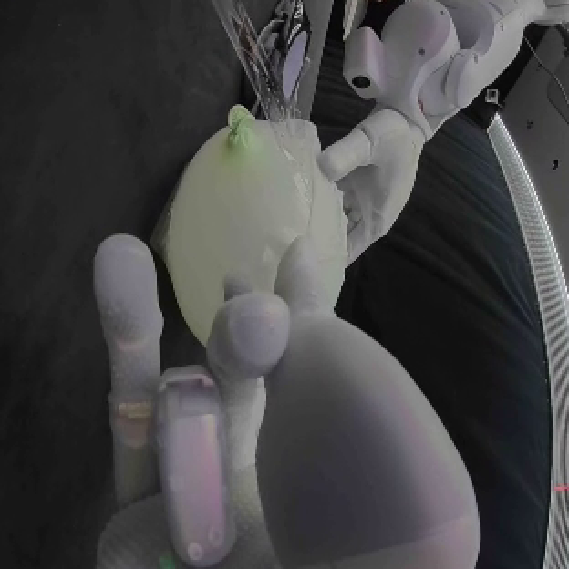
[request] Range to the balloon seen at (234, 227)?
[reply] Depth: 0.143 metres.
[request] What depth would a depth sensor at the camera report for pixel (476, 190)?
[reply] Depth: 1.359 metres.
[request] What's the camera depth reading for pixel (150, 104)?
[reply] Its depth is about 0.133 metres.
